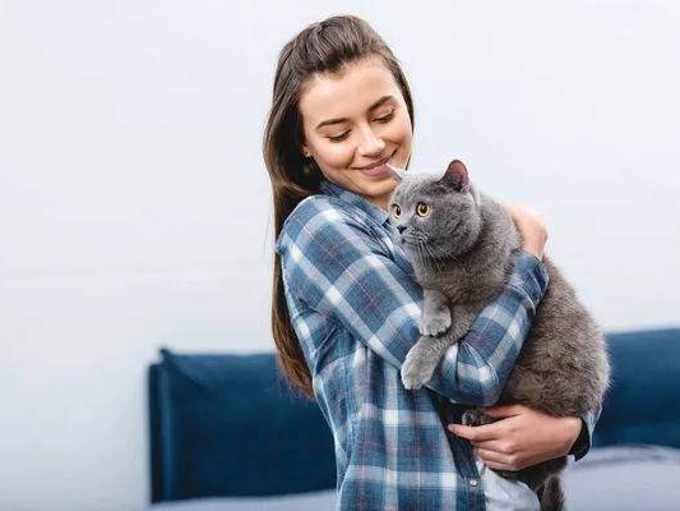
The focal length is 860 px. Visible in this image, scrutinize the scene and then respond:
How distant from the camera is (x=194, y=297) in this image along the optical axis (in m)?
2.65

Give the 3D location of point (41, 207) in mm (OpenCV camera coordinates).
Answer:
(-885, -142, 2548)

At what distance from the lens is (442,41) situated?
110 inches

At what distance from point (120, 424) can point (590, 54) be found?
1.95 metres

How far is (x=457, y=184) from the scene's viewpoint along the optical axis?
1.22m

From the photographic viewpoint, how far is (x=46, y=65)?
8.30 feet

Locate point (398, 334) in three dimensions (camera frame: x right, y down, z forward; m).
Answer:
(0.08, 0.11, 1.18)

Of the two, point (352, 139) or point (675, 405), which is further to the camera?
point (675, 405)

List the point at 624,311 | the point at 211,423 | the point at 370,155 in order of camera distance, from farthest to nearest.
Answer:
the point at 624,311, the point at 211,423, the point at 370,155

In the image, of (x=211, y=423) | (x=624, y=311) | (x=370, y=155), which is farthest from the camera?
(x=624, y=311)

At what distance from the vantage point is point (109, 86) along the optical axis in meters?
2.57

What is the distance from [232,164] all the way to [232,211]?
146 mm

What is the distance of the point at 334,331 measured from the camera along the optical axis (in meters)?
1.28

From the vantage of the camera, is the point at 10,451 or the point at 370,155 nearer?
the point at 370,155

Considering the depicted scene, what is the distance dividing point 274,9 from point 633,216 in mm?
1402

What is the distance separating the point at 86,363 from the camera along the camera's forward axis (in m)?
2.58

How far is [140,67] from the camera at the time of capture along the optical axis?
2589 mm

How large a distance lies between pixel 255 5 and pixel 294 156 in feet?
4.47

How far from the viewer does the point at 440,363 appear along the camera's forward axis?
1139mm

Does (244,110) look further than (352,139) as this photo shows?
Yes

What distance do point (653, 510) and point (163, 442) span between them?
1.35 meters

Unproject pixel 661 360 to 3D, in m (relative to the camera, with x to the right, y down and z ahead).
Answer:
(1.00, 0.33, 2.67)

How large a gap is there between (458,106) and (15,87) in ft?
4.52
